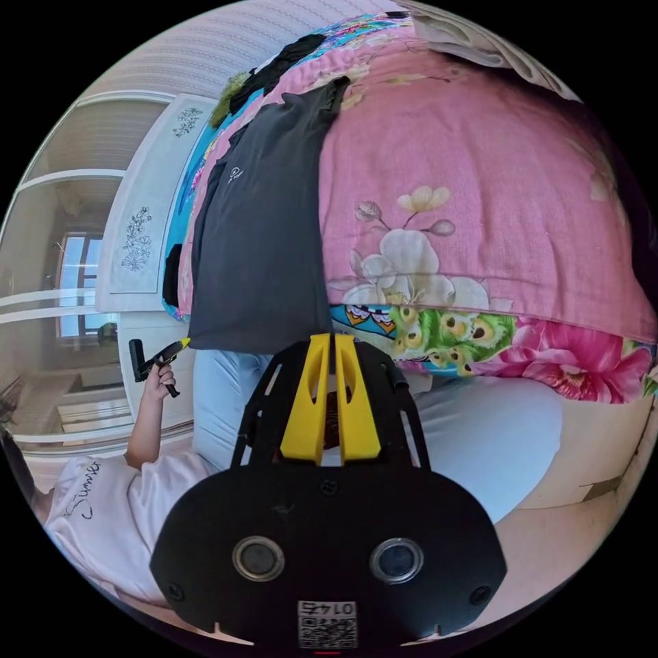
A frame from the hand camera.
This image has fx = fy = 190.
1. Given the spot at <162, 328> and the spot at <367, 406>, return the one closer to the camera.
The closer one is the spot at <367, 406>.
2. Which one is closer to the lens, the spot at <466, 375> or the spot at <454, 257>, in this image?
That's the spot at <454, 257>.
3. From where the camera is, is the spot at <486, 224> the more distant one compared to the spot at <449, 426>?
no
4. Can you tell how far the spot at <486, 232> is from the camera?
It's about 10.2 centimetres away.
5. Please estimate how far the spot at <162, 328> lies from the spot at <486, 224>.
Around 159.4 centimetres, point to point.
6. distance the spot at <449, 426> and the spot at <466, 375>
I'd say 6.2 centimetres.
